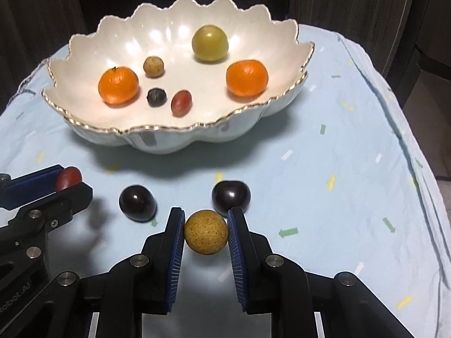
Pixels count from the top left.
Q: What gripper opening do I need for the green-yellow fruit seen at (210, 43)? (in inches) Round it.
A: 2in
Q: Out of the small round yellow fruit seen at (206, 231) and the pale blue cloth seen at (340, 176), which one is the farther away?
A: The pale blue cloth
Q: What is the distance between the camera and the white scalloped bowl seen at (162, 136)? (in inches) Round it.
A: 6in
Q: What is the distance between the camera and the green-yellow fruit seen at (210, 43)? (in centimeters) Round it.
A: 28cm
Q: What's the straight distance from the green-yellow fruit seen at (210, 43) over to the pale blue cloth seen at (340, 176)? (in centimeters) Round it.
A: 21cm
